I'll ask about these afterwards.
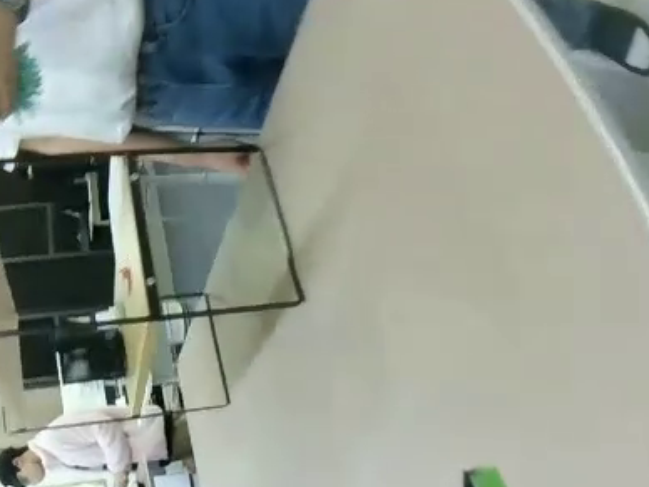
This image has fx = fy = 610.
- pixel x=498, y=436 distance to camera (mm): 387
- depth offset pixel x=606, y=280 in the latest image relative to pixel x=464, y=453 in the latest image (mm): -136
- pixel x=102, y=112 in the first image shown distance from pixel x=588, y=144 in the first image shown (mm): 692
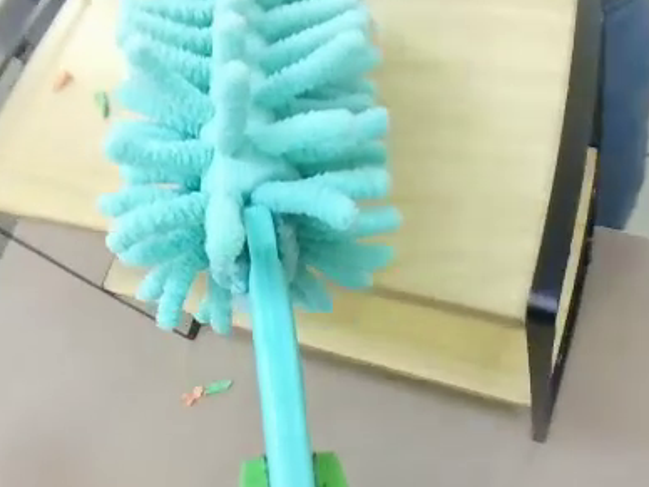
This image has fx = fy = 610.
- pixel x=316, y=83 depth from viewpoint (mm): 155
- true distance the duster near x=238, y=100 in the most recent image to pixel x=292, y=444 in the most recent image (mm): 81
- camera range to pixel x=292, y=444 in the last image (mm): 120
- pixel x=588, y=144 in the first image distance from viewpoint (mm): 300
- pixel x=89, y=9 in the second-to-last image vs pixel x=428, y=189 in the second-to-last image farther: pixel x=89, y=9 in the second-to-last image
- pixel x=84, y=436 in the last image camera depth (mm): 653
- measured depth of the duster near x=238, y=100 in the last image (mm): 144
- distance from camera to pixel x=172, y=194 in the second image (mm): 156
